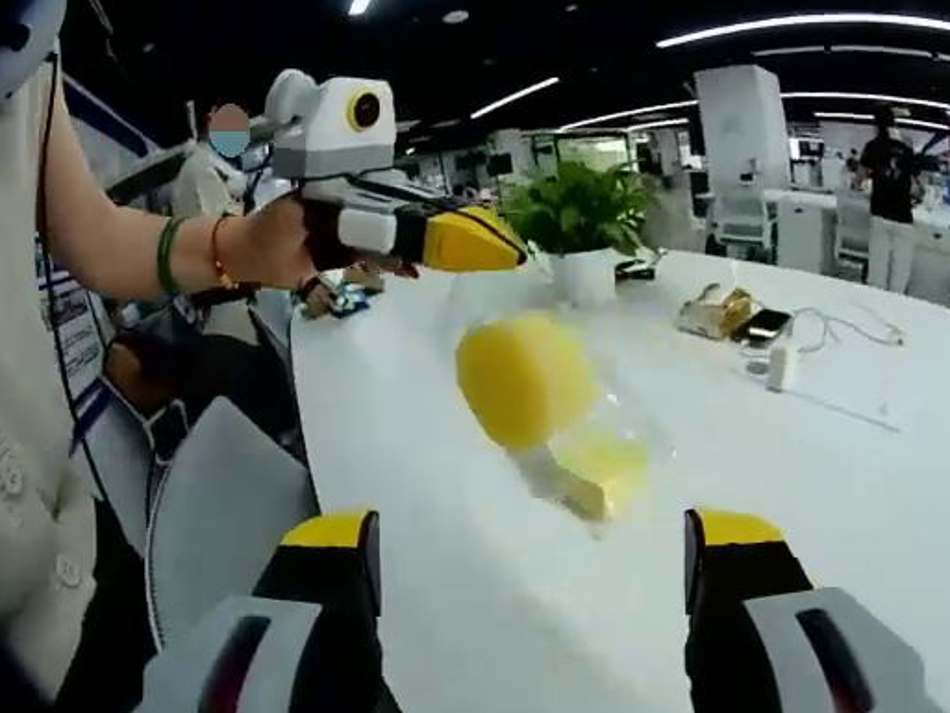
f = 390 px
the round yellow silicone block at (x=525, y=373) width across:
7.6 cm
farther from lens, the potted plant at (x=578, y=212) or the round yellow silicone block at (x=525, y=373):
the potted plant
